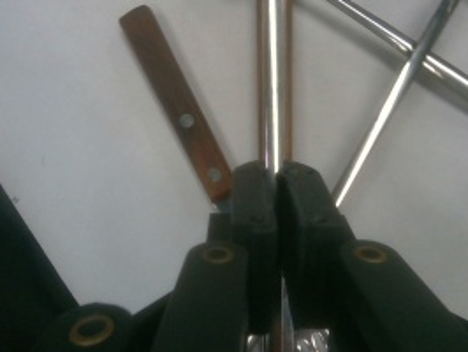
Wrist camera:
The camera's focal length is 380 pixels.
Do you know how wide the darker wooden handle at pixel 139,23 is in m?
0.014 meters

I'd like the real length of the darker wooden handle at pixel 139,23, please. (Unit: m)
0.097 meters

